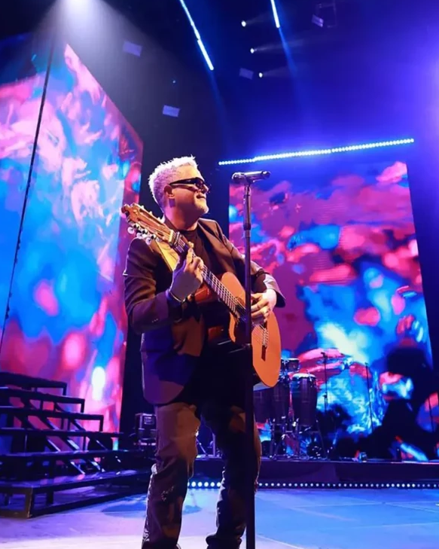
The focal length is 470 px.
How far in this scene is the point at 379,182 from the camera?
10572mm

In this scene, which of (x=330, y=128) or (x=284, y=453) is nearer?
(x=284, y=453)

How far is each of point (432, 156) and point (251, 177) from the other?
31.2ft

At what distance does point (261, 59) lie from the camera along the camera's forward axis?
939 cm

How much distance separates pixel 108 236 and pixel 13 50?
3.29 metres

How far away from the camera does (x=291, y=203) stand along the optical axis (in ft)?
35.3

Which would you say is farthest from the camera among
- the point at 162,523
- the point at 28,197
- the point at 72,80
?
the point at 72,80

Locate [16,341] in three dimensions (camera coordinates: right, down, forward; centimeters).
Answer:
(-276, 91, 619)

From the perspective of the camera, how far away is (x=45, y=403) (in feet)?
21.7

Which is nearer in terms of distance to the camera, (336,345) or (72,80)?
(72,80)

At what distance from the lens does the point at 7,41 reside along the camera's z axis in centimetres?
766

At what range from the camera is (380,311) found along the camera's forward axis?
9623mm

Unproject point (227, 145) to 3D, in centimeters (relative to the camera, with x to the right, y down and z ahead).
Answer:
(16, -298, 1114)

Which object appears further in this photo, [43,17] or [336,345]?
[336,345]

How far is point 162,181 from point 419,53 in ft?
29.0

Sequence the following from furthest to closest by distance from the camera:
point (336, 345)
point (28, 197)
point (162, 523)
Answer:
point (336, 345), point (28, 197), point (162, 523)

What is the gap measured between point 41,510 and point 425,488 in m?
5.96

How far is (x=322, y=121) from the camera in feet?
35.1

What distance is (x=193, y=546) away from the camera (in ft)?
9.66

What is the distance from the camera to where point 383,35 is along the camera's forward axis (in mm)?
8903

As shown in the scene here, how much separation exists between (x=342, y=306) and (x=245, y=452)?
8.36 meters

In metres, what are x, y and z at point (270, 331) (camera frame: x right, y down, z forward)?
(0.24, 0.28, 2.24)

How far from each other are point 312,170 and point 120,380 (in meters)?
6.34
